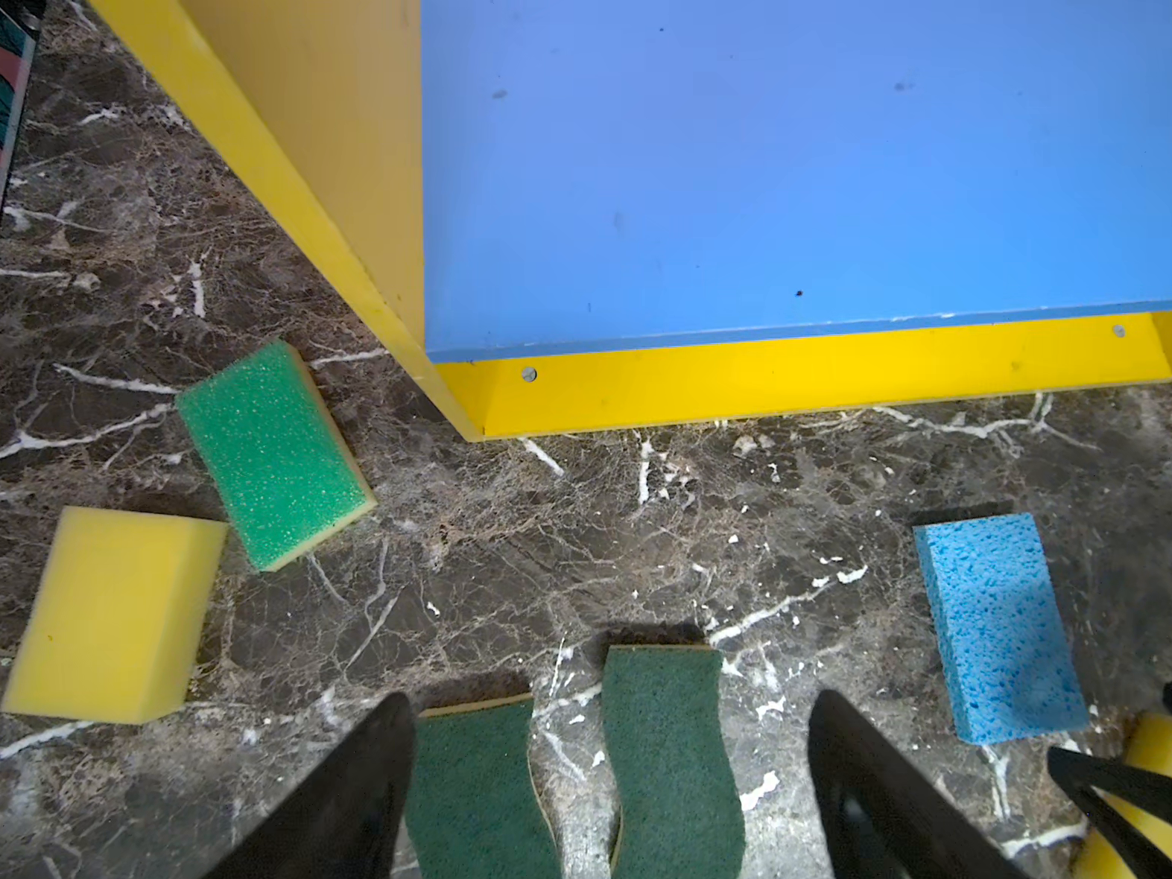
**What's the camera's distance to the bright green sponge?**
approx. 29.9 cm

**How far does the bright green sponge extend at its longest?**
approx. 11.7 cm

